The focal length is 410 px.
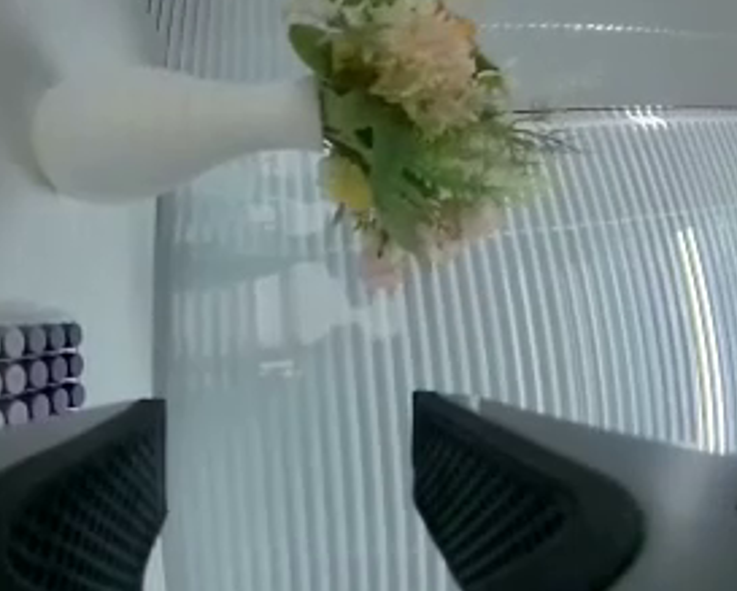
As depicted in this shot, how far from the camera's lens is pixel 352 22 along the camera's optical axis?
0.575ft

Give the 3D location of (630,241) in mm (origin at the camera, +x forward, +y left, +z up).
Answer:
(518, -354, 59)

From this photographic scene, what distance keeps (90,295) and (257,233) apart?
0.711 feet

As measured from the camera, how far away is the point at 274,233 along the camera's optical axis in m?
0.476

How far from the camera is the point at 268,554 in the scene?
0.448 metres

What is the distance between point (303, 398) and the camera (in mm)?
467

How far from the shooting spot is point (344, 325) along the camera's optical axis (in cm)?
47.8

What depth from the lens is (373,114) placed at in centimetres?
19.4

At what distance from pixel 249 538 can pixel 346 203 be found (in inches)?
16.06

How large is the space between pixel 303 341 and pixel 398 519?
234 mm

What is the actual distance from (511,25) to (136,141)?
1.886 ft

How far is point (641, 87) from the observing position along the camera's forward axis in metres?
0.540

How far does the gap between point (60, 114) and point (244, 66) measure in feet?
1.115

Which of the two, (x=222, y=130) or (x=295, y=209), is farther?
(x=295, y=209)

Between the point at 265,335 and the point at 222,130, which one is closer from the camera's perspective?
the point at 222,130

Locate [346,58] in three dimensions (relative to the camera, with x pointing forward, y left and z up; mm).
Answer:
(180, 8, 118)

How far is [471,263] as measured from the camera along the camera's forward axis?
1.630 ft

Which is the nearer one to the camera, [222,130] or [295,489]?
[222,130]

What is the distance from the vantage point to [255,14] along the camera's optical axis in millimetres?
490

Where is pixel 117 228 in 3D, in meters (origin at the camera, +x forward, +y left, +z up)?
(0.347, 0.246, 0.059)

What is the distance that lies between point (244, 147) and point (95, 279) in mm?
199
